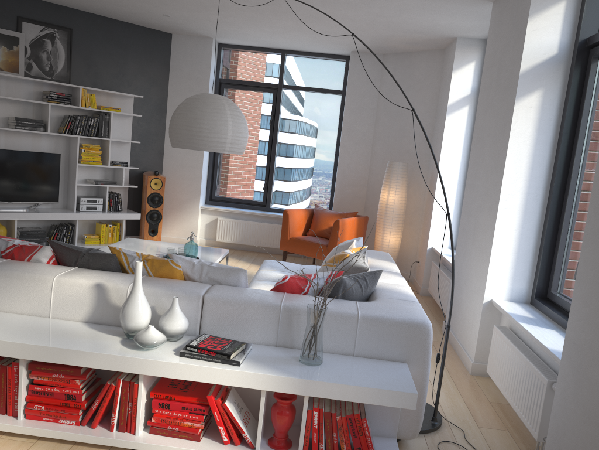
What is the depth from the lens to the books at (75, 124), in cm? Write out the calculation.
Opposite edges: (76, 114), (73, 134)
True size parallel to the image plane ≈ 25.0 cm
Apparent size = √((76 - 73)² + (134 - 114)²) = 20 px
Focal length ≈ 520 px
Distance from the camera = focal length · true size / apparent size = 520 · 25.0 / 20 = 650.0 cm
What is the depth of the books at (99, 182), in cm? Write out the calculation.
Opposite edges: (85, 181), (116, 183)
True size parallel to the image plane ≈ 41.4 cm
Apparent size = √((116 - 85)² + (183 - 181)²) = 31 px
Distance from the camera = focal length · true size / apparent size = 520 · 41.4 / 31 = 694.5 cm
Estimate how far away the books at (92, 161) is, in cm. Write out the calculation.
Opposite edges: (78, 161), (101, 161)
True size parallel to the image plane ≈ 29.6 cm
Apparent size = 101 - 78 = 23 px
Distance from the camera = focal length · true size / apparent size = 520 · 29.6 / 23 = 669.2 cm
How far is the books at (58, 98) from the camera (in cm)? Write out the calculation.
Opposite edges: (42, 97), (71, 99)
True size parallel to the image plane ≈ 35.8 cm
Apparent size = √((71 - 42)² + (99 - 97)²) = 29 px
Distance from the camera = focal length · true size / apparent size = 520 · 35.8 / 29 = 641.9 cm
